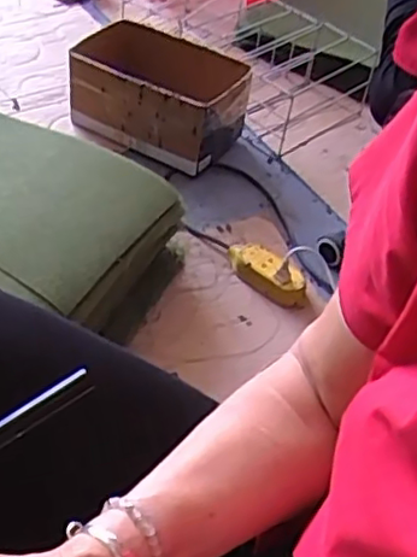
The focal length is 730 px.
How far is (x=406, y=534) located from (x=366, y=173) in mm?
195

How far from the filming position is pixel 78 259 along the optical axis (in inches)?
36.27

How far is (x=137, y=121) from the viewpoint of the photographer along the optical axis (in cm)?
126.6

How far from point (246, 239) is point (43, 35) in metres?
0.717

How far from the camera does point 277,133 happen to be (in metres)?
1.396

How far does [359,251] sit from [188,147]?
90.0 cm

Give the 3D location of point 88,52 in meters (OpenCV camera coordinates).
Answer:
(-0.206, -0.383, 1.240)

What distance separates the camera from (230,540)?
40.1 cm

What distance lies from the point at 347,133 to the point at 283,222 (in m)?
0.307

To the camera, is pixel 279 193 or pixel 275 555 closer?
pixel 275 555

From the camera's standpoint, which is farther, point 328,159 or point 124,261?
point 328,159

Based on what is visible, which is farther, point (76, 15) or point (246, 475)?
point (76, 15)

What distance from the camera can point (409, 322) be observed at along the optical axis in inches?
12.66

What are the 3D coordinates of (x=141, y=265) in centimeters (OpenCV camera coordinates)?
(-9.3, -1.7, 98.9)

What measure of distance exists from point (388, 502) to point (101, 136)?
44.46 inches

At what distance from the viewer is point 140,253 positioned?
0.977 m

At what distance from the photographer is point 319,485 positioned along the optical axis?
42.0 cm

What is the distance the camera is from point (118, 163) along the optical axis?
108.7 cm

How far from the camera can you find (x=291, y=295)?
1.083 m

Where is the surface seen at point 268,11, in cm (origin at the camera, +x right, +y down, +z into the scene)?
(11.8, -54.8, 154.4)

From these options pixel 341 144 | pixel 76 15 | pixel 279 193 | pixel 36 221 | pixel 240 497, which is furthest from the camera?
pixel 76 15

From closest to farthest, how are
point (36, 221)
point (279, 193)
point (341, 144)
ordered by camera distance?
1. point (36, 221)
2. point (279, 193)
3. point (341, 144)

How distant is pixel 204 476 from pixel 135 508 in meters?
0.044
